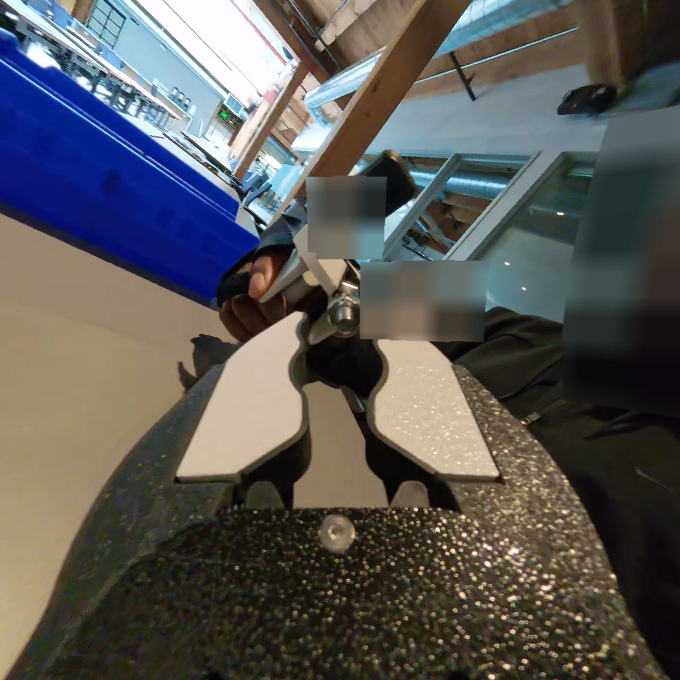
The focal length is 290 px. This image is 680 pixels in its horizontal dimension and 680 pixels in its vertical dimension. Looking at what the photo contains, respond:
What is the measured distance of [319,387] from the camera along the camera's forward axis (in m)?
0.374

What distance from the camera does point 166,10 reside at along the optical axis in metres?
4.440

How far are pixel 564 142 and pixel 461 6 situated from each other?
1.205 meters

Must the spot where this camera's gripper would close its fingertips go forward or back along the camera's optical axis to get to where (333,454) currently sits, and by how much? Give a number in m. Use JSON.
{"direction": "forward", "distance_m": 0.133}

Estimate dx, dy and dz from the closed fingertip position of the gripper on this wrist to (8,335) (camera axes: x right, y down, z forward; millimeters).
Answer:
(-188, 7, 18)

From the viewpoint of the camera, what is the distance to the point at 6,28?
8.506 ft

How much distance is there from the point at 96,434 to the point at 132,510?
131 millimetres

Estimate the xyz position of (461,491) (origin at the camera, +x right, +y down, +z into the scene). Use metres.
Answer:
(0.026, 0.032, 0.061)

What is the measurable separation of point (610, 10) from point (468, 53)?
6.678 feet

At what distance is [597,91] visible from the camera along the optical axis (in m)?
1.826

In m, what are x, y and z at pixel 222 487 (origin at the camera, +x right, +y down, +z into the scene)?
(-0.025, 0.031, 0.061)

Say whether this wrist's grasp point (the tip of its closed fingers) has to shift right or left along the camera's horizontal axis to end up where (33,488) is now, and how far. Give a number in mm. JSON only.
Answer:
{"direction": "left", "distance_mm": 128}

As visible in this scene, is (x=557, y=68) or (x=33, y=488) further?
(x=557, y=68)

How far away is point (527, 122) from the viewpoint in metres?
2.344

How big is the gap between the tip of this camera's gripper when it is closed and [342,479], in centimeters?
17.6

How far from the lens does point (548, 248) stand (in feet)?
6.419

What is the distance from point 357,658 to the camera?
3.8 cm

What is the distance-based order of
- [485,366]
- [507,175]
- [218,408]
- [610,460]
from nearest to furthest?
[218,408], [610,460], [485,366], [507,175]

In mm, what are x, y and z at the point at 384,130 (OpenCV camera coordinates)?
(675, -3205, 4365)

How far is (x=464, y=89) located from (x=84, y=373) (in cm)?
444.7

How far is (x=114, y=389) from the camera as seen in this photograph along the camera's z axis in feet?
0.587

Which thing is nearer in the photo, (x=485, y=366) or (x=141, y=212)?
(x=141, y=212)

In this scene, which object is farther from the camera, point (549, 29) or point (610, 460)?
point (549, 29)

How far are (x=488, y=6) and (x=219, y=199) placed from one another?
2530mm

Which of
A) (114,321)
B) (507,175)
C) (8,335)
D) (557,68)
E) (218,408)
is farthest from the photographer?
(507,175)

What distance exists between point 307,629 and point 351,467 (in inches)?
10.02

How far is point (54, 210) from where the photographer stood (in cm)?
26.4
